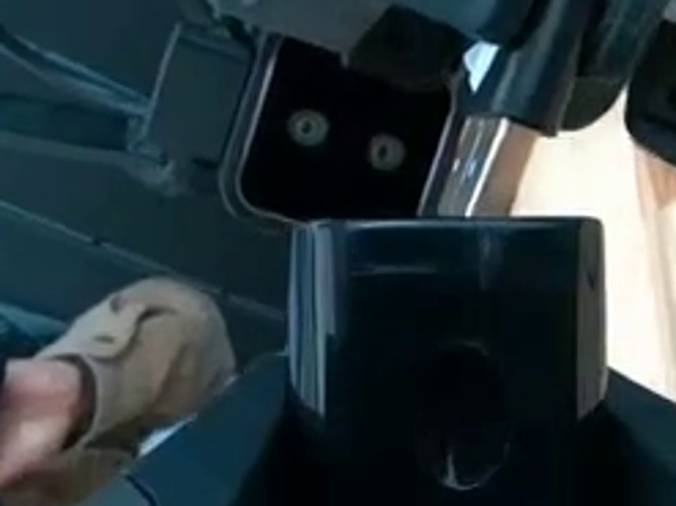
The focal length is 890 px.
Q1. Which is at less depth: the point at [192, 482] or the point at [524, 165]?
A1. the point at [192, 482]

Q2. Where along the depth axis is the black charger block near [439, 408], counting from the camera in mm?
A2. 87 millimeters

Q3. How far away from the viewer does the point at [655, 477] sit in mm?
A3. 79 millimeters

Q4. is the camera less than 120 millimeters away from the point at [351, 296]
Return a boolean.
A4. true

Q5. depth of the point at [480, 228]
(Unit: mm)
A5. 88 millimeters

Q6. Distance of the point at [589, 441] from the lens in mm?
A6. 87 millimeters

Q7. Distance between the point at [633, 480] and the black charger block near [439, 408] please
(Unit: mm)
A7. 20 millimeters

Q8. Guess how far the point at [633, 480] is from the lens. (Unit: mm)
A8. 83 millimeters

